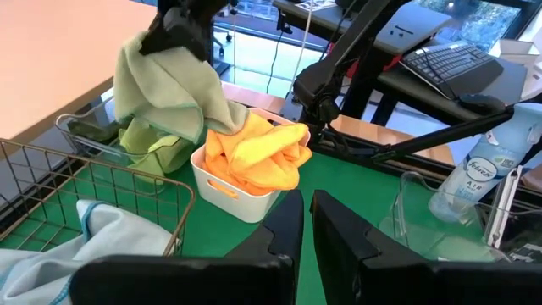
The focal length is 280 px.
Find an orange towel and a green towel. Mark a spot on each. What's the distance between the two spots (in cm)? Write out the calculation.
Orange towel: pixel (255, 158), depth ≈ 37.8 cm
Green towel: pixel (168, 85), depth ≈ 38.3 cm
Offset in the image plane ≈ 16.0 cm
Depth offset = 38.3 - 37.8 = 0.5 cm
Total distance = sqrt(offset in the image plane^2 + depth offset^2) = sqrt(16.0^2 + 0.5^2) = 16.0 cm
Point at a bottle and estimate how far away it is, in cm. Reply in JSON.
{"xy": [495, 156], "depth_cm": 40.0}
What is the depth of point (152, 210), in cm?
43.2
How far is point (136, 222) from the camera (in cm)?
33.1
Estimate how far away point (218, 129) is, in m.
0.428
